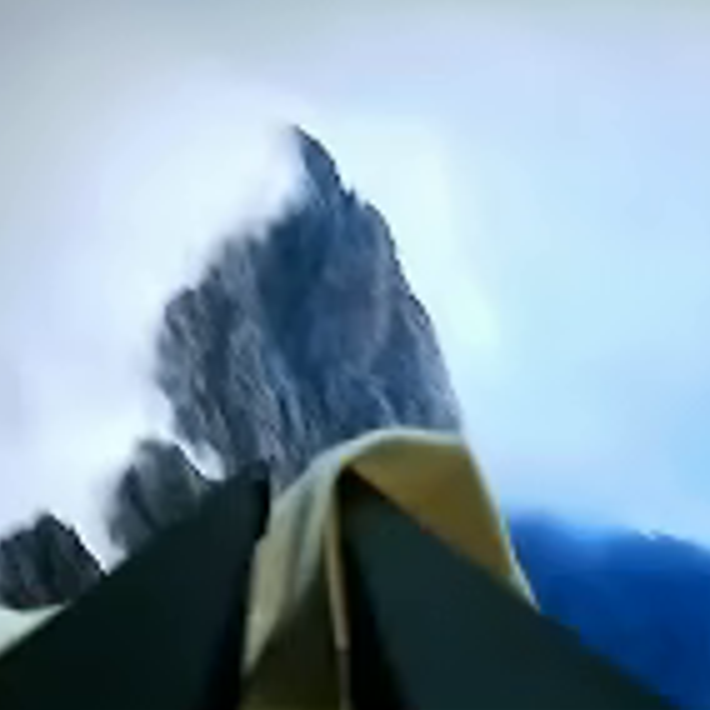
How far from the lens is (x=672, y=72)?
0.48 m

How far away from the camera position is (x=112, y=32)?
21.04 inches

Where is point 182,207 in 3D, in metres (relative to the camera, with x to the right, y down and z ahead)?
(-0.075, -0.064, 0.494)

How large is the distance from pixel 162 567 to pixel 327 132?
1.280 feet

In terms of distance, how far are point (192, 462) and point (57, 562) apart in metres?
0.07

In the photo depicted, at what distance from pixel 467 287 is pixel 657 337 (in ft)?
0.24

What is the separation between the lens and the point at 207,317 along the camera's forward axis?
1.549ft

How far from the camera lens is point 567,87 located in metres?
0.48

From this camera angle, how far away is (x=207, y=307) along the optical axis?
47.4cm

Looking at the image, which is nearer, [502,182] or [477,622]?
[477,622]

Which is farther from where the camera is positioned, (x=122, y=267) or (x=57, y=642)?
(x=122, y=267)

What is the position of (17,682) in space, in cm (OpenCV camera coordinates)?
(-3.0, 2.9, 9.9)

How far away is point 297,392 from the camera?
0.45m

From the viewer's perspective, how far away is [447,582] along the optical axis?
12.4 cm

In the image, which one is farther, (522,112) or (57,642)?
(522,112)

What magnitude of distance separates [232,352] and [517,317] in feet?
0.37

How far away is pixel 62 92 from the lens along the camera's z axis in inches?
20.71

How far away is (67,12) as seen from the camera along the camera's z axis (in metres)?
0.54

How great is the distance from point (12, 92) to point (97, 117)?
4.7cm

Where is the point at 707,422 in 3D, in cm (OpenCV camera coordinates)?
(12.4, 2.4, 41.8)

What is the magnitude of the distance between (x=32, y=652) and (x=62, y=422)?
14.53 inches
